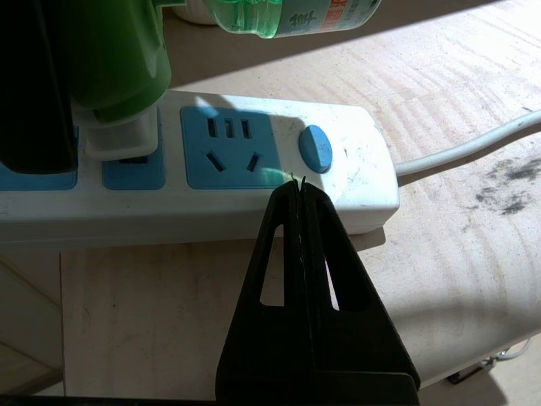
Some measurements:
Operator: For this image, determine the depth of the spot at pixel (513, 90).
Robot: 10.4 in
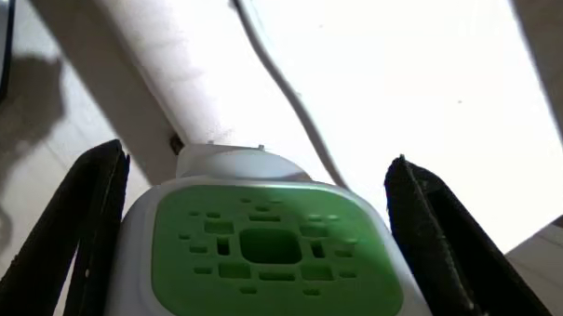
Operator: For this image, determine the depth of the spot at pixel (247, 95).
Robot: 14.4 in
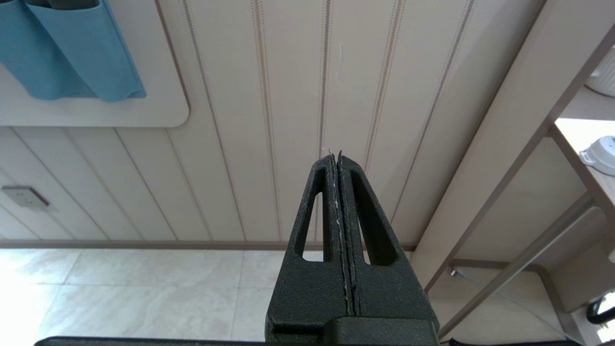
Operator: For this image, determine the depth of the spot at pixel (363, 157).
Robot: 30.6 in
